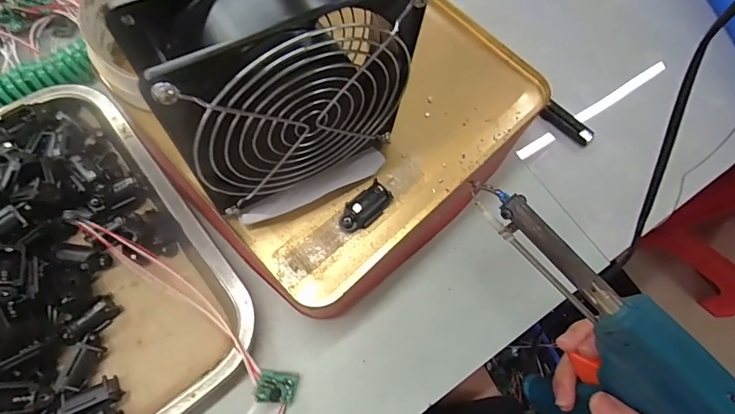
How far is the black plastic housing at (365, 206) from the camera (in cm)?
23.9
